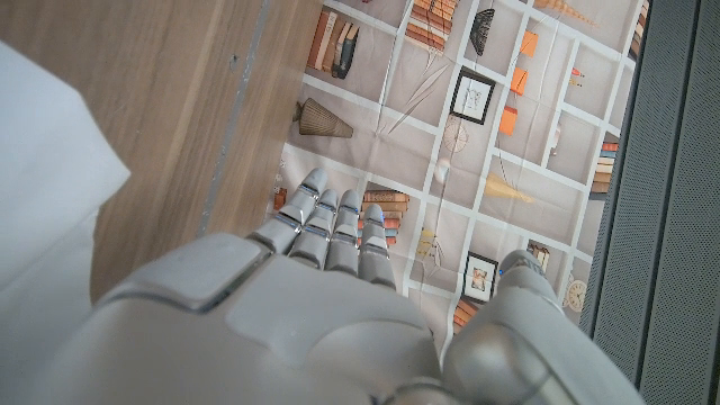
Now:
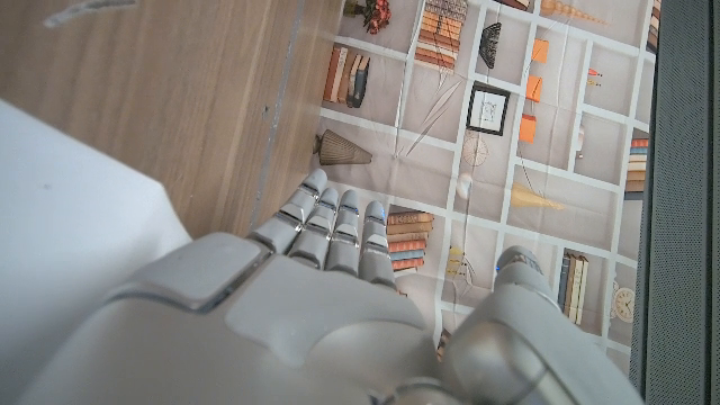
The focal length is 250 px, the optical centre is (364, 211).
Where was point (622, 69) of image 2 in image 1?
[603, 72]
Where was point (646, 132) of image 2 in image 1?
[616, 136]
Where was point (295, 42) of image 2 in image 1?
out of view
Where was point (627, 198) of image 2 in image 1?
[591, 198]
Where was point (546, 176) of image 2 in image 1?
[520, 168]
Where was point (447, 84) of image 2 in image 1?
[435, 66]
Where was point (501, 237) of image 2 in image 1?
[471, 224]
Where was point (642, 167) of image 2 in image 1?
[609, 170]
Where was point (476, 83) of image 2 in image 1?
[463, 69]
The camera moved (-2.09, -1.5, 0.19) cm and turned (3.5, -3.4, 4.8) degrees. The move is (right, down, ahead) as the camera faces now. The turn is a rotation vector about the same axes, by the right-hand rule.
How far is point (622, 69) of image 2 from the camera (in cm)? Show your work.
In image 1: (603, 72)
Lens distortion: small, but non-square pixels can throw off triangulation
Depth by eye ≈ 65.4 cm
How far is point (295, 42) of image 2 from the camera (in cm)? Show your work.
In image 1: out of view, so can't triangulate
Depth by eye ≈ 30.9 cm
